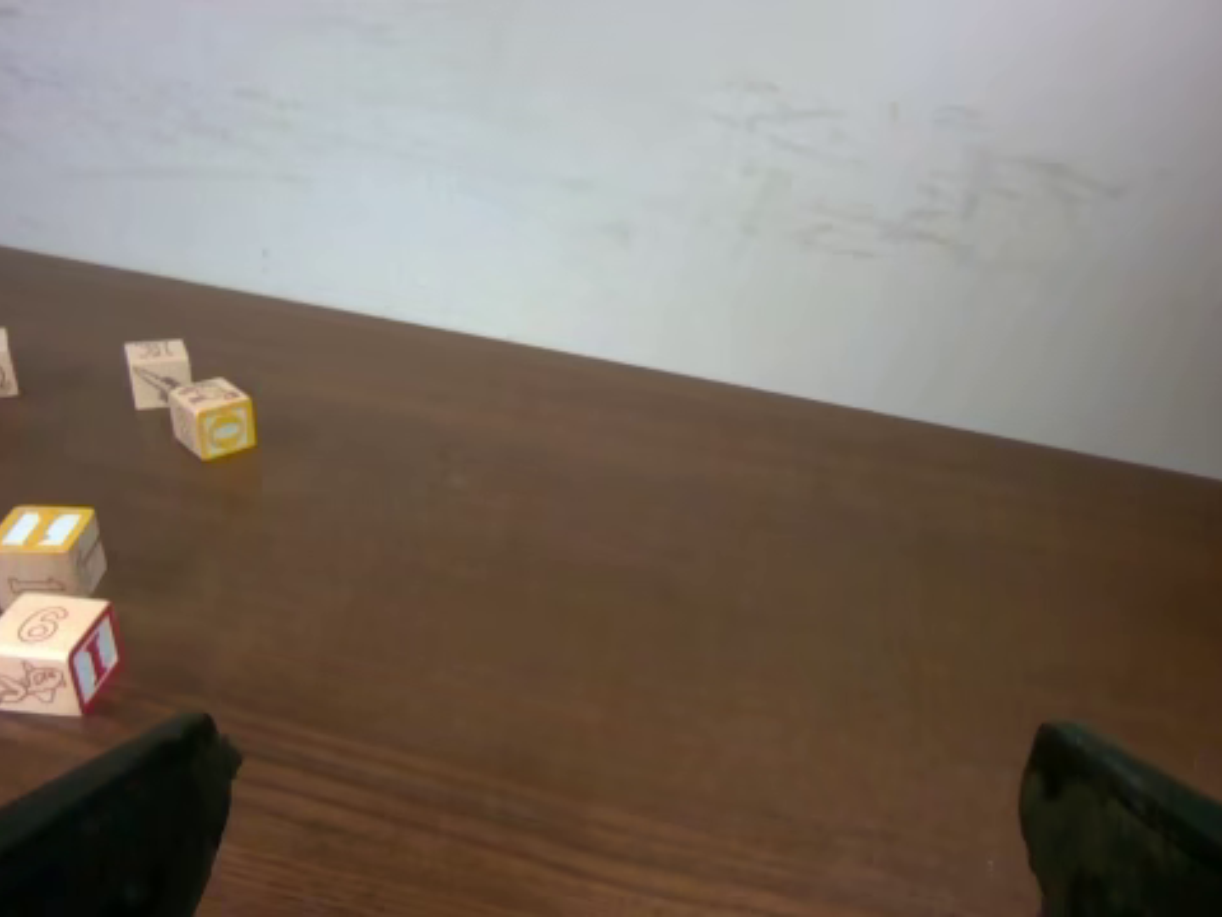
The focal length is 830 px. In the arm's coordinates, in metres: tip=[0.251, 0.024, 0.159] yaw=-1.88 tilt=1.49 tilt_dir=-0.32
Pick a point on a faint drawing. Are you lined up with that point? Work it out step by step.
Faint drawing: pixel (44, 678)
Going straight down, the gripper lands: below the image
Error right in the image ≈ -0.176 m
Error up in the image ≈ 0.138 m
Image right, in the arm's axes = (cos(yaw), sin(yaw)) = (cos(-1.88), sin(-1.88)) = (-0.304, -0.953)
Image up, in the arm's axes = (-sin(yaw), cos(yaw)) = (0.953, -0.304)
Move = error right * image right + error up * image up = -0.176 * (-0.304, -0.953) + 0.138 * (0.953, -0.304) = (0.185, 0.126) m
Target = tip + move = (0.251, 0.024) + (0.185, 0.126) = (0.436, 0.150) m
Distance to move = sqrt(0.185^2 + 0.126^2) = 0.224 m
Lined up (within 0.02 m)? 0.224 >= 0.02, so no
